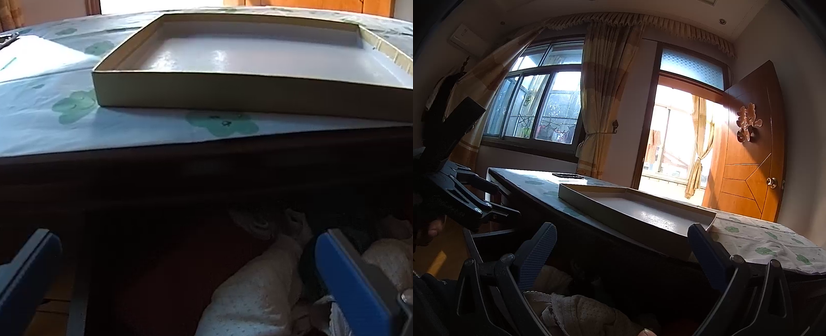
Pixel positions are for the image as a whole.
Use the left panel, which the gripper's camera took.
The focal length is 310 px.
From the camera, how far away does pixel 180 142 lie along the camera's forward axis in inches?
7.44

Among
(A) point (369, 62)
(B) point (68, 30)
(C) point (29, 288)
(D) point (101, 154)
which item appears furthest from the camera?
(B) point (68, 30)

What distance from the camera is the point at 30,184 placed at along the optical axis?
0.18m

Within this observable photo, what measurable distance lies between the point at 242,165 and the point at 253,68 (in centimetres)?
13.5

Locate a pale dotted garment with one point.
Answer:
(245, 334)

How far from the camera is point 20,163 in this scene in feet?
0.58

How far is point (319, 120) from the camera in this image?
0.21 metres

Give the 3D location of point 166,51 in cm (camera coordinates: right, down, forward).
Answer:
(-4.6, -13.5, 33.9)

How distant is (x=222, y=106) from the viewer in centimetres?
22.1

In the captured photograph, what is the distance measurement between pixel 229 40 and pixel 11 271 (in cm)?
37.1

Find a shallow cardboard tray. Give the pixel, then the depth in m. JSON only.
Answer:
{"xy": [270, 97], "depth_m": 0.213}

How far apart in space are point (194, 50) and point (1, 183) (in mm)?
251

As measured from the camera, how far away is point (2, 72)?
1.056ft

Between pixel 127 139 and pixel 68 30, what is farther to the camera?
pixel 68 30

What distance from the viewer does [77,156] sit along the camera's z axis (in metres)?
0.18

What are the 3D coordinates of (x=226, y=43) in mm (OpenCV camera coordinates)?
(27, -154, 362)

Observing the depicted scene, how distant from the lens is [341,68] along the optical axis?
0.971ft

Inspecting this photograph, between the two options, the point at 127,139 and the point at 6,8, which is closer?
the point at 127,139

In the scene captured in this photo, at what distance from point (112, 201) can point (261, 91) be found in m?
0.13
